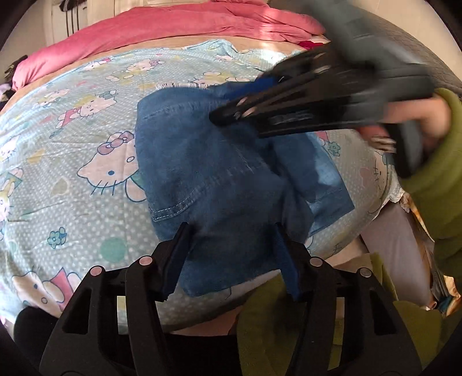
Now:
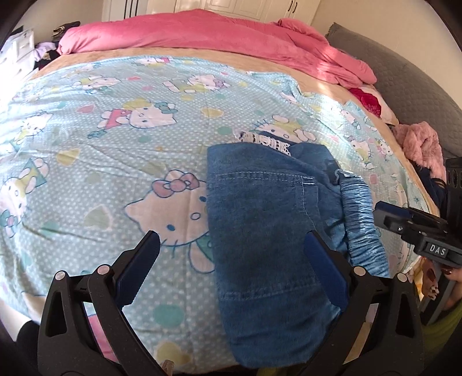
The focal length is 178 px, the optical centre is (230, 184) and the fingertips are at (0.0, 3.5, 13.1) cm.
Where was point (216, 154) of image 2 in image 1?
[141, 105]
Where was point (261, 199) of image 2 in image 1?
[178, 127]
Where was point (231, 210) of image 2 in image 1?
[153, 140]
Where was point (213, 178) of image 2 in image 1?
[138, 122]
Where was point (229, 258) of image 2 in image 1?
[153, 179]
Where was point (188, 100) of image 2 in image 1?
[127, 83]
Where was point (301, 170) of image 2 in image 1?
[217, 97]
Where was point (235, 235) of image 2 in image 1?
[157, 159]
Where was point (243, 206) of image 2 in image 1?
[163, 134]
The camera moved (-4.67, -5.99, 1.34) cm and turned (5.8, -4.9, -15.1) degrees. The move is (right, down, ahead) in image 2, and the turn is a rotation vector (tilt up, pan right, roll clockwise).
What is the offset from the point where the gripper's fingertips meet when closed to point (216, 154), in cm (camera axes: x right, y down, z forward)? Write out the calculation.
Same point in image 1: (141, 105)
Lens distortion: too large to triangulate
Depth by eye ≈ 16.6 cm
Right of the camera = (x − centre x) × depth / focal length = (216 − 230) × 16.6 / 178 = -1.3 cm
Down from the camera = (y − centre y) × depth / focal length = (154 − 184) × 16.6 / 178 = -2.8 cm
From the fingertips = (right, down, depth) − fingertips = (-1.3, -2.8, 16.6) − (0.0, 3.5, 13.1) = (-1.3, -6.3, 3.5) cm
Would closing now pinch that exact spot? no
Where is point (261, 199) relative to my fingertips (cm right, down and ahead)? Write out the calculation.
Same point in image 1: (178, 127)
Lens distortion: too large to triangulate
Depth by eye ≈ 13.7 cm
Right of the camera = (x − centre x) × depth / focal length = (261 − 230) × 13.7 / 178 = 2.4 cm
Down from the camera = (y − centre y) × depth / focal length = (199 − 184) × 13.7 / 178 = 1.2 cm
From the fingertips = (right, down, depth) − fingertips = (2.4, 1.2, 13.7) − (0.0, 3.5, 13.1) = (2.4, -2.3, 0.6) cm
Would closing now pinch that exact spot? no
